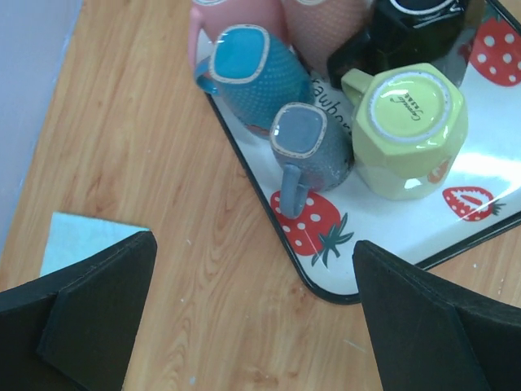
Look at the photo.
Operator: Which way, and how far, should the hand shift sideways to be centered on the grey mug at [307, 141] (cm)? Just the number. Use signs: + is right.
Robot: 4
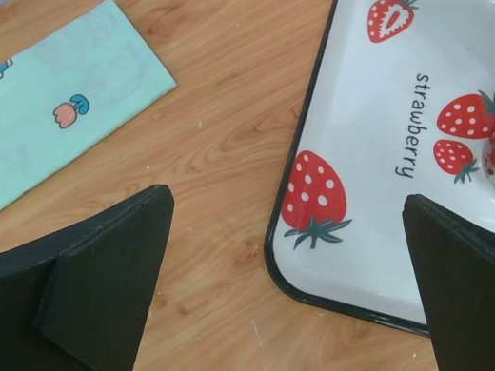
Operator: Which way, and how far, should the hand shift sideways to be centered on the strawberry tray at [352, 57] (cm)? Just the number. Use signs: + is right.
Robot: 6
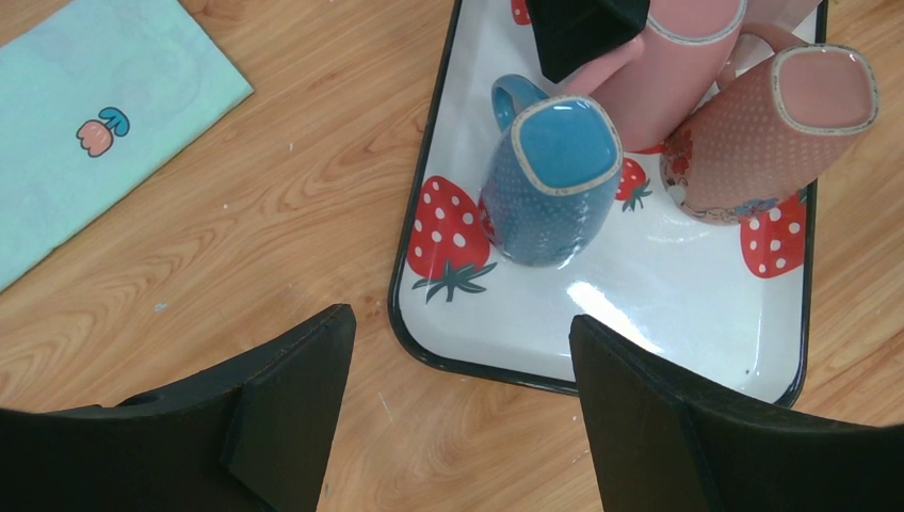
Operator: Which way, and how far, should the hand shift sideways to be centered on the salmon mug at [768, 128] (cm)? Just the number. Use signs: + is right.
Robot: 15
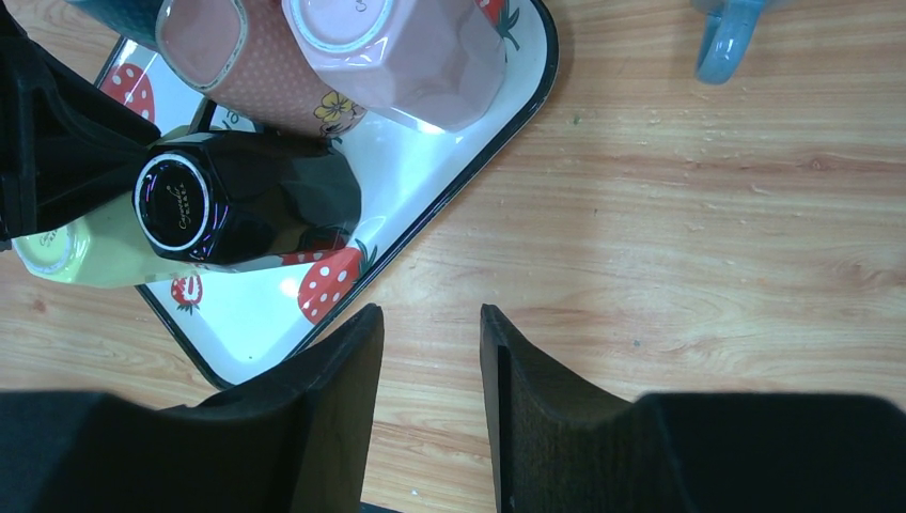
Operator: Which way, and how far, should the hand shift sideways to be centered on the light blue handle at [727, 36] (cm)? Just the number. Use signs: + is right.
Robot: 12
